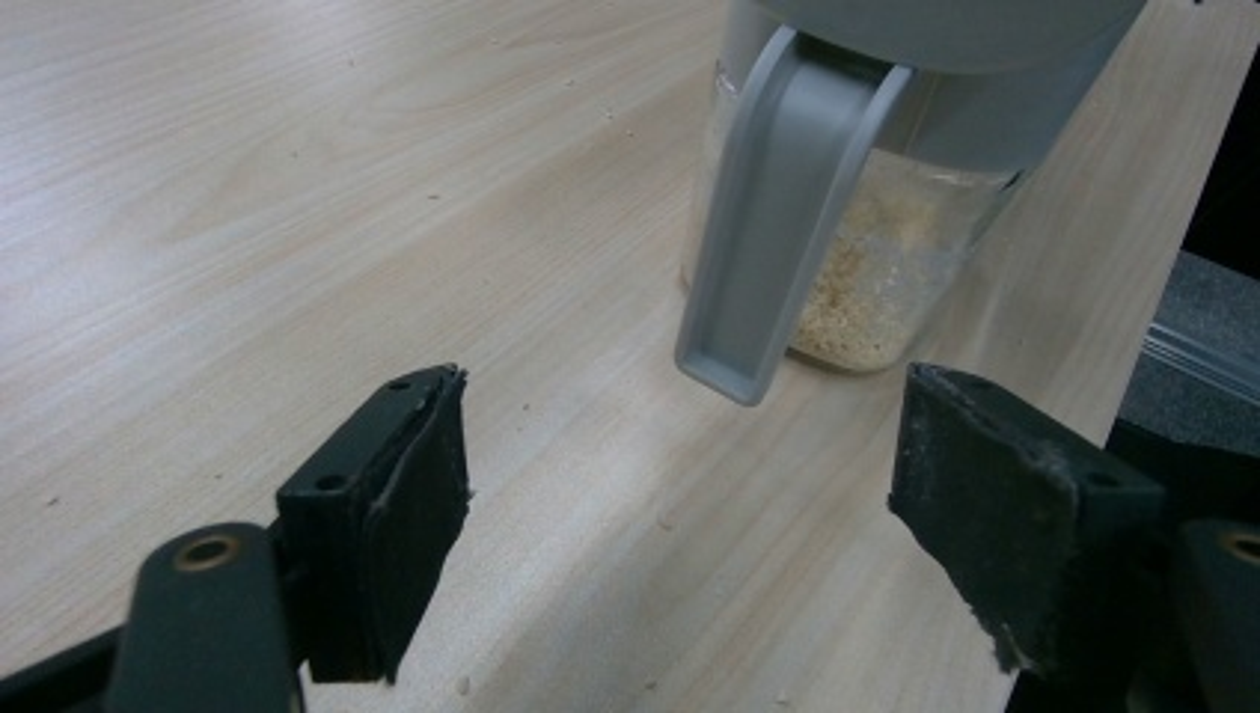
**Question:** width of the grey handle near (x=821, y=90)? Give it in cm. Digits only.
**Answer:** 2.2

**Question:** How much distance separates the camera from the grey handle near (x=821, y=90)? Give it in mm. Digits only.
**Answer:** 104

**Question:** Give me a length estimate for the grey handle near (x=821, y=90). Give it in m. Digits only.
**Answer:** 0.068

